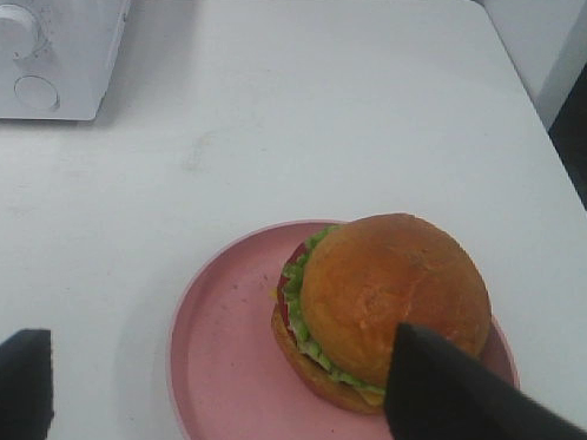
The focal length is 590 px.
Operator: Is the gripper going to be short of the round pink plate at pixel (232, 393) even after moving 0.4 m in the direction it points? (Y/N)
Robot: N
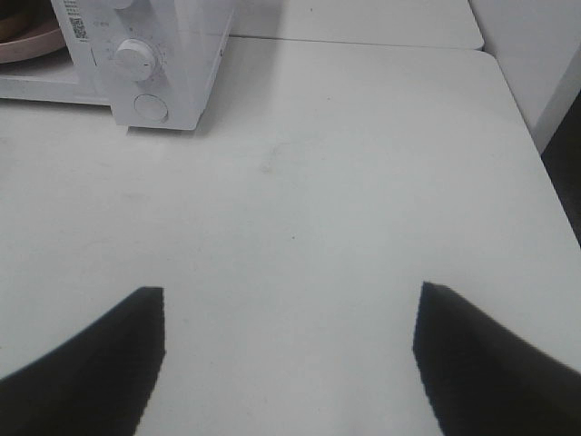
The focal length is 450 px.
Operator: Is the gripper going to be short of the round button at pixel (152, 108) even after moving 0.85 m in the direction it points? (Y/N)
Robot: N
